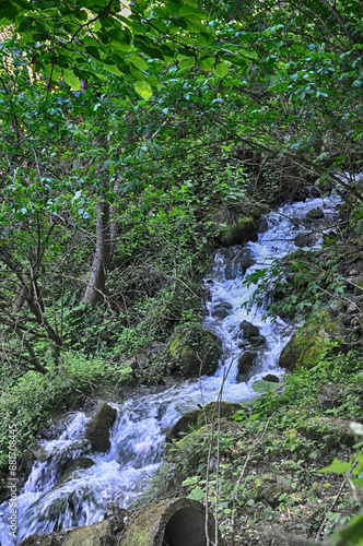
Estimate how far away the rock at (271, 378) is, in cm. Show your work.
Endpoints: (263, 377), (279, 381)
True size ≈ 28.9 cm
Apparent size = √((279 − 263)² + (381 − 377)²) = 16 px
Focal length ≈ 370 px
Depth = focal length × true size / apparent size = 370 × 28.9 / 16 = 668.3 cm
